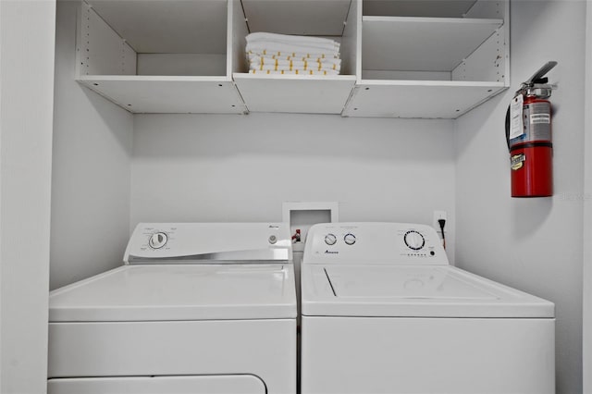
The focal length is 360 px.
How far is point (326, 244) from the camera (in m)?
1.511
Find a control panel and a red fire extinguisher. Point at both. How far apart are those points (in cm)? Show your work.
Control panel: at (209, 241), depth ≈ 150.1 cm
Red fire extinguisher: at (531, 137), depth ≈ 113.3 cm
Gap in the image plane ≈ 118.0 cm
Depth gap = 150.1 - 113.3 = 36.8 cm
Distance = √(gap in the image plane² + depth gap²) = √(118.0² + 36.8²) = 123.6 cm
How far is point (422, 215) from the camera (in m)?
1.774
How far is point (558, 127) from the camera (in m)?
1.125
